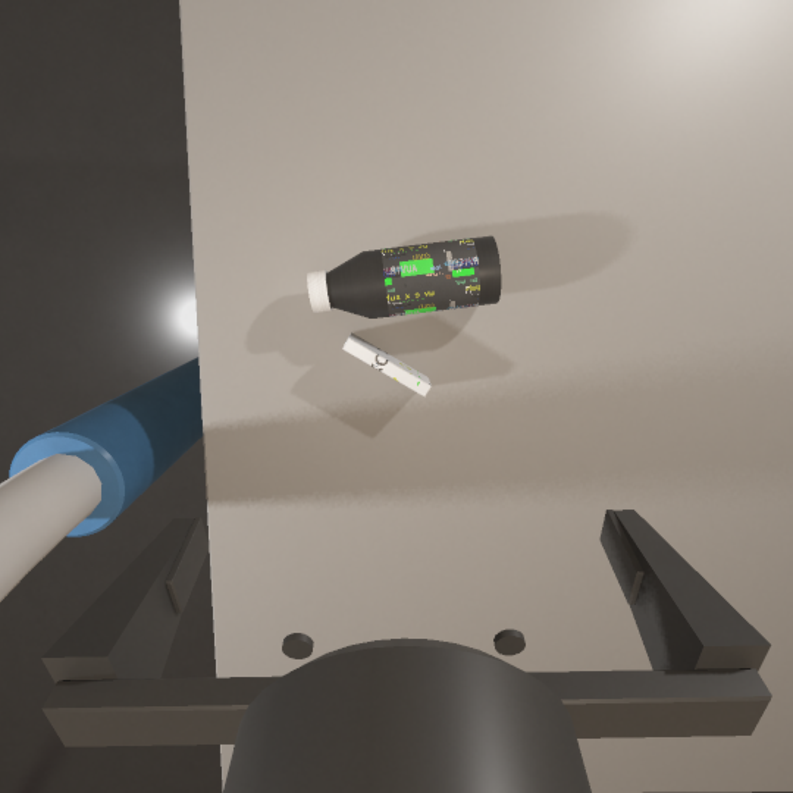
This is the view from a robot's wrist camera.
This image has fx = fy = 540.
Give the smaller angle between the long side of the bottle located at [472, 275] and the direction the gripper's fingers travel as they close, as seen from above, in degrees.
6
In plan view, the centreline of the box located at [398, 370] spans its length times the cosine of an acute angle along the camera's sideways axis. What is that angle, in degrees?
31
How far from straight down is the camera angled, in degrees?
14
